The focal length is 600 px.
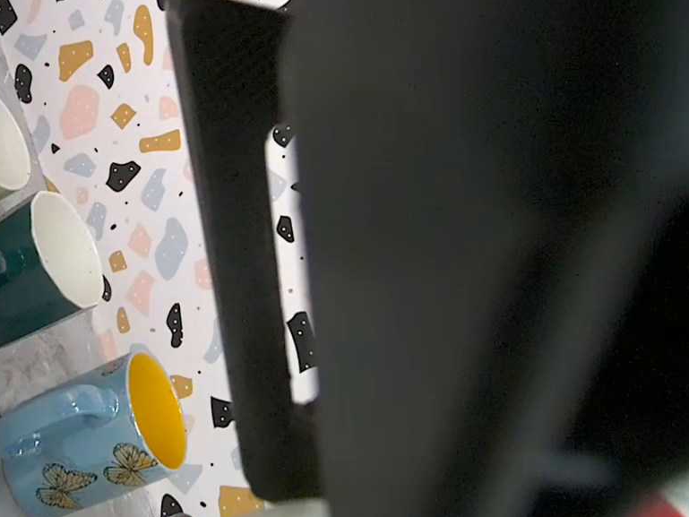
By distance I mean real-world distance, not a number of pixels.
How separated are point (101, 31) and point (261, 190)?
66.5 centimetres

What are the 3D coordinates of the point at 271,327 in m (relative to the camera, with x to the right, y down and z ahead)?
(-0.012, 0.010, 0.095)

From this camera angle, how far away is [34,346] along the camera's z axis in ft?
1.589

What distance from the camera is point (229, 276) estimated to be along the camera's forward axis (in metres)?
0.089

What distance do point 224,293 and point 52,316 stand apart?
328 millimetres

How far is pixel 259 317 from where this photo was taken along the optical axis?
0.093 m

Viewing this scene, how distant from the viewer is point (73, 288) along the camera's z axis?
1.294 ft

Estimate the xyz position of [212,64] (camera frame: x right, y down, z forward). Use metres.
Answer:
(-0.018, -0.024, 0.078)

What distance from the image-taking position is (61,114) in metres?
0.647

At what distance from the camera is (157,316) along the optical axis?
0.635m

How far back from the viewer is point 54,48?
650 mm

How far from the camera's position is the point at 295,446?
10.3cm

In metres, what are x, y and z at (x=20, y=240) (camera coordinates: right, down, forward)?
(-0.202, -0.009, 0.343)

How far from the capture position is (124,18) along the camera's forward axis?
25.40 inches
